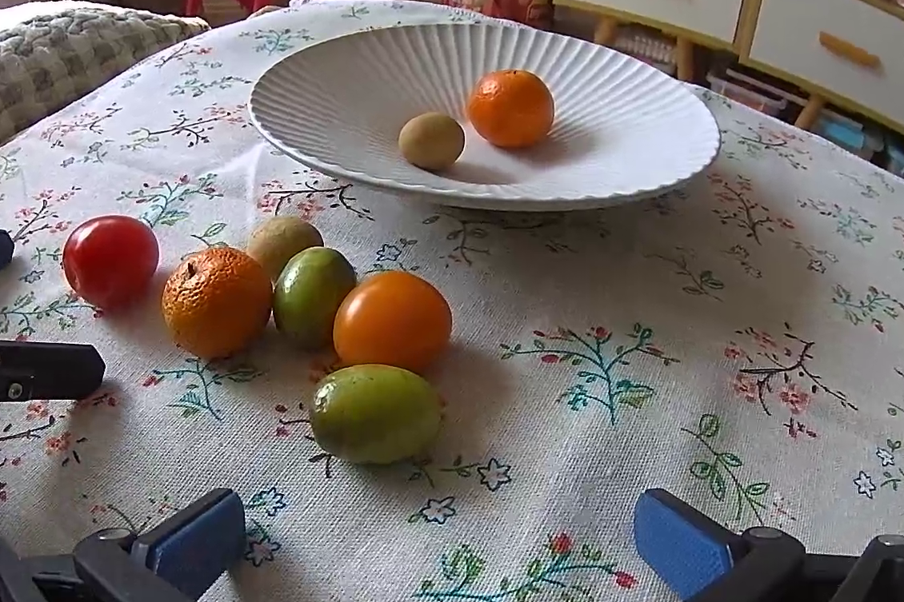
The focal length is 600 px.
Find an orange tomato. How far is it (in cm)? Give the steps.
Pixel: (392, 321)
Edge pixels: (336, 314), (452, 326)
Span in pixels = √((452 - 336)² + (326 - 314)²) = 117 px
Physical span ≈ 3.4 cm
Distance from the camera = focal length × physical span / span in pixels = 600 × 3.4 / 117 = 17.4 cm
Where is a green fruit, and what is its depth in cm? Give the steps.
Pixel: (314, 296)
Edge pixels: (291, 340), (330, 248)
Span in pixels = √((330 - 291)² + (340 - 248)²) = 100 px
Physical span ≈ 3.2 cm
Distance from the camera = focal length × physical span / span in pixels = 600 × 3.2 / 100 = 19.2 cm
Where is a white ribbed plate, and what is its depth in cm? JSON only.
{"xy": [643, 89], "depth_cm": 27.1}
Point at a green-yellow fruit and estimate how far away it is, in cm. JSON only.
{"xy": [377, 412], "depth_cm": 14.8}
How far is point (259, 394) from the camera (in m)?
0.175
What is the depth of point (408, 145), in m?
0.244
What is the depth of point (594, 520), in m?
0.147
